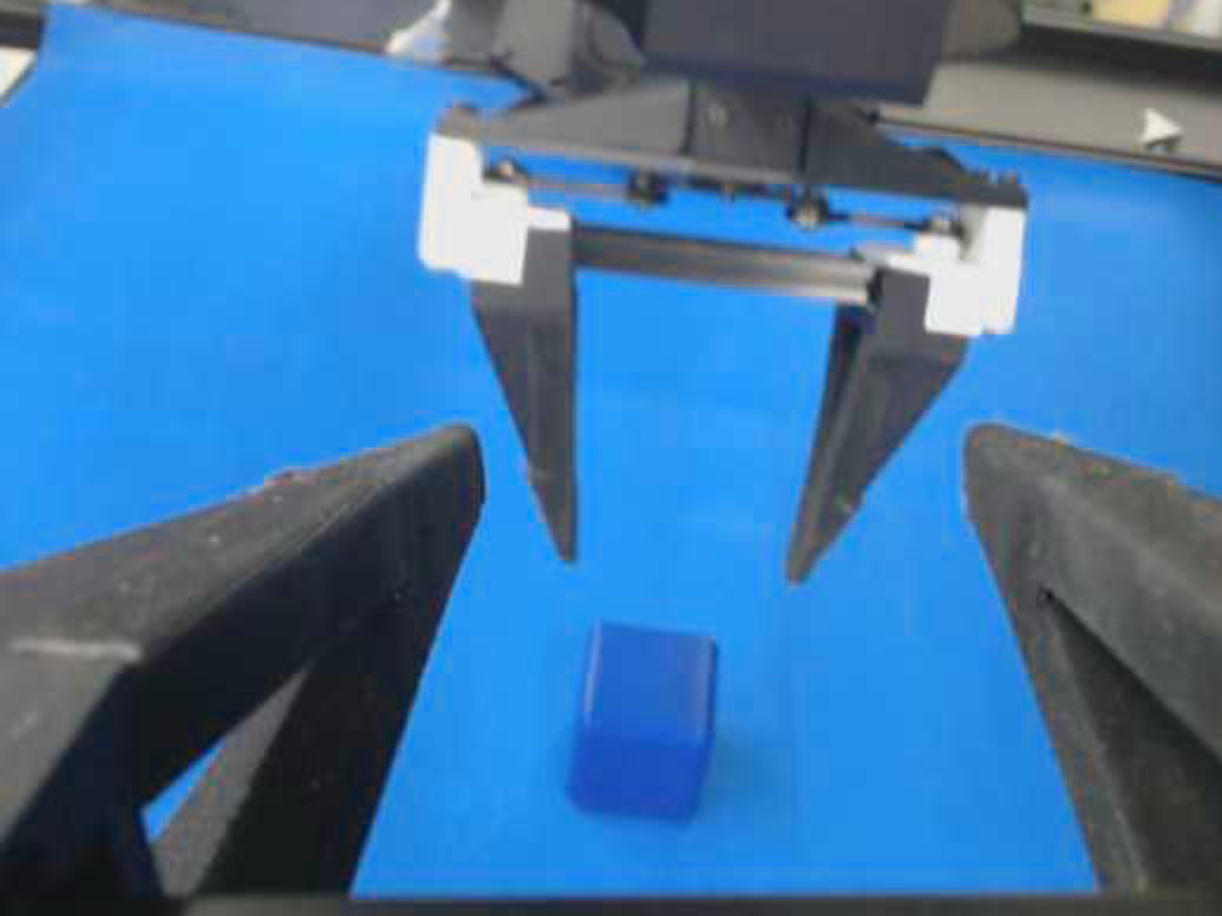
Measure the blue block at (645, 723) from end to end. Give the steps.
Physical span ≈ 5.6 cm
Edge pixels: (633, 814), (659, 632)
Span in pixels = √((659 − 633)² + (814 − 632)²) = 184 px
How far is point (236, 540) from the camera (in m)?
0.111
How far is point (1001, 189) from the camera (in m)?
0.327
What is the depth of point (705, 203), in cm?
73.4
